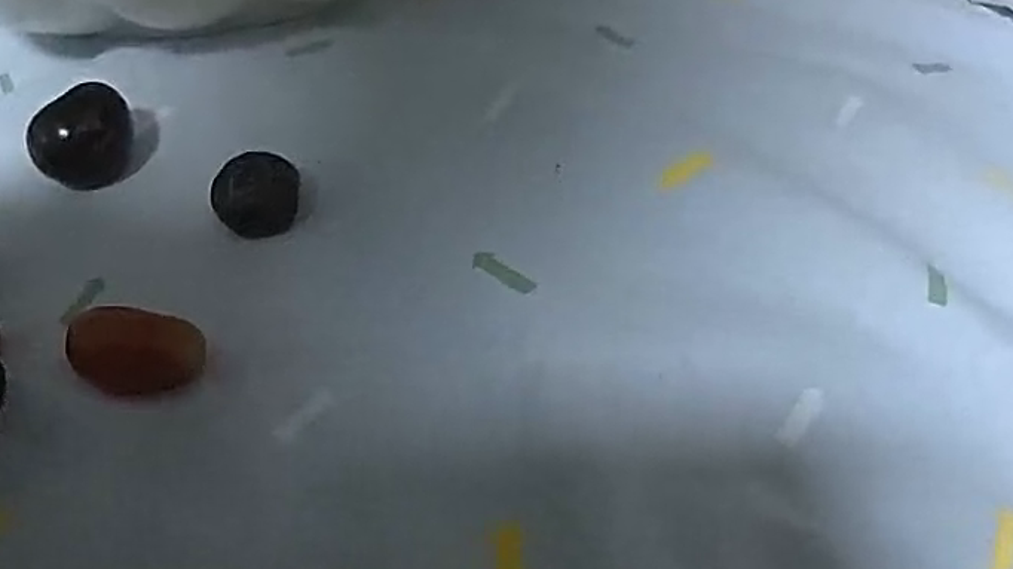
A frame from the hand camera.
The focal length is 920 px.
- Drag the red-brown oval fruit seen at [134, 349] horizontally toward the nearest side edge of the frame. Which of its sides is at the back, right or left?
- right
- If the camera pans left, will the red-brown oval fruit seen at [134, 349] drift toward the middle of the frame?
- yes
